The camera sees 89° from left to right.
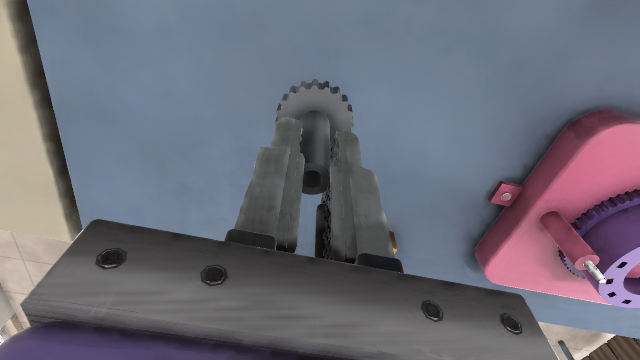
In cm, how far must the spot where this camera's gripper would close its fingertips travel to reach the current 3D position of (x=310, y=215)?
19.8

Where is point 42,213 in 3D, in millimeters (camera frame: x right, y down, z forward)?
(-299, 36, 349)

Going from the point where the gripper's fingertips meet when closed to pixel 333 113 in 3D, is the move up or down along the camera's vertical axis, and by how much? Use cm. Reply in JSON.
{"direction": "up", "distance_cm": 2.1}

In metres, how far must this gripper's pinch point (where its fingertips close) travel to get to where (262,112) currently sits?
0.14

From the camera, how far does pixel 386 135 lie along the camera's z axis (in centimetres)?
28.9

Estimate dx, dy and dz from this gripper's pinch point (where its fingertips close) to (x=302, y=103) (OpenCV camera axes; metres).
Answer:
(-0.006, -0.026, 0.015)

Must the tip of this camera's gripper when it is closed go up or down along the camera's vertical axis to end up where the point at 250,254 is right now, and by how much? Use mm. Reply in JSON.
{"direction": "down", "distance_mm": 29}

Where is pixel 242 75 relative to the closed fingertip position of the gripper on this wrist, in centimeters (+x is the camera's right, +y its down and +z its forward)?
(-5.9, -7.0, 10.7)

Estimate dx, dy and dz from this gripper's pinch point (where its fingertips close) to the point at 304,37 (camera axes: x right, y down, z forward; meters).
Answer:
(-0.008, -0.093, 0.090)

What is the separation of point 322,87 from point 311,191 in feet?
0.20

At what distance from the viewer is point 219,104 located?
0.28 m

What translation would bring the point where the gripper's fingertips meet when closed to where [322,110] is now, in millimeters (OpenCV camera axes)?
(5, -23, 17)

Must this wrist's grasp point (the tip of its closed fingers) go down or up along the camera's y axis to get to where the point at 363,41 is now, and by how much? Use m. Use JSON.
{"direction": "up", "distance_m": 0.090}

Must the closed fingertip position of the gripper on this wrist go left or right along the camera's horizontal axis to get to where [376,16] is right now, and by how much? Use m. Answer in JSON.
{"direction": "right", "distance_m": 0.044}

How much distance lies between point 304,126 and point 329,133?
1.3 centimetres

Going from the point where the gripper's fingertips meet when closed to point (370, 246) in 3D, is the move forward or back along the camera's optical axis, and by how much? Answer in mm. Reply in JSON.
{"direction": "back", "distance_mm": 64}

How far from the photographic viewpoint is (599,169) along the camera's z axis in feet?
0.89

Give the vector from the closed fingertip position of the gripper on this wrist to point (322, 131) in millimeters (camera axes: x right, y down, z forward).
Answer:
(5, -9, 0)

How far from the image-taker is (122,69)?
25.9 centimetres
